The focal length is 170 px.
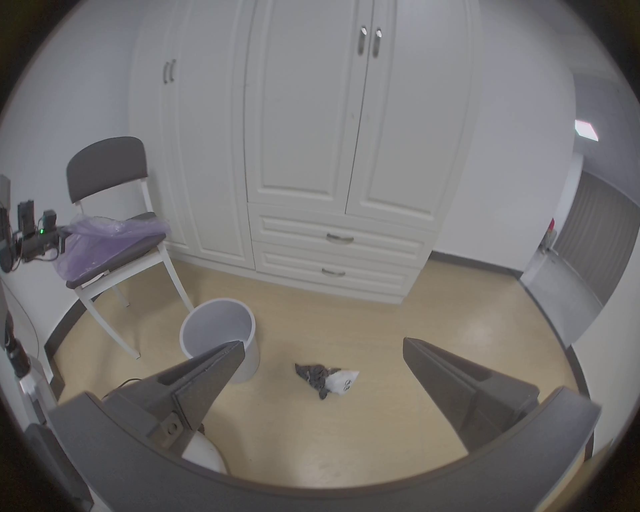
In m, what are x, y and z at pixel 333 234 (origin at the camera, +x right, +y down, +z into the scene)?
(0.053, -0.092, 0.693)

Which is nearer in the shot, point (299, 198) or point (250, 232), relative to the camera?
point (299, 198)

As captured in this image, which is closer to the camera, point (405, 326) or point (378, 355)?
point (378, 355)

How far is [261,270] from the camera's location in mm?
875

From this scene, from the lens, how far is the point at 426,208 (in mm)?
573

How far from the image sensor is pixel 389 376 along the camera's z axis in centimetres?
56.6

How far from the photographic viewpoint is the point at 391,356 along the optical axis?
639 millimetres

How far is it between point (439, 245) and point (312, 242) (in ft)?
3.62

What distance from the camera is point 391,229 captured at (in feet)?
2.11

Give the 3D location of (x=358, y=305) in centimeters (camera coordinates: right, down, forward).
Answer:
(19.5, 25.0, 86.0)

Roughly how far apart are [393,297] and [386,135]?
28.86 inches

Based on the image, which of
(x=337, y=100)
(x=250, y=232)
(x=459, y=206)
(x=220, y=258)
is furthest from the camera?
(x=459, y=206)

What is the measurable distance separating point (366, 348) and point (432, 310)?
1.614 ft

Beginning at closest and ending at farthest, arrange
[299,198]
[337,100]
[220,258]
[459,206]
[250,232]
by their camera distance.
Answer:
[337,100] → [299,198] → [250,232] → [220,258] → [459,206]

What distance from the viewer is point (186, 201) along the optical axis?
696mm

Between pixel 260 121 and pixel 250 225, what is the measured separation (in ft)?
1.38

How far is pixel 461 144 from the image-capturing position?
0.42 meters

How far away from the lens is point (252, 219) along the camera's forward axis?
707 mm

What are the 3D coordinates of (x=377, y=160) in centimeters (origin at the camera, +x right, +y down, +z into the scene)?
(19.1, -32.1, 51.3)

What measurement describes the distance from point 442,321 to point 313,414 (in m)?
0.80

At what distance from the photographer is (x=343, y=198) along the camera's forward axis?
60.8cm

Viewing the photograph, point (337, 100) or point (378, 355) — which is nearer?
point (337, 100)

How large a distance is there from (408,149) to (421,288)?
0.85 meters
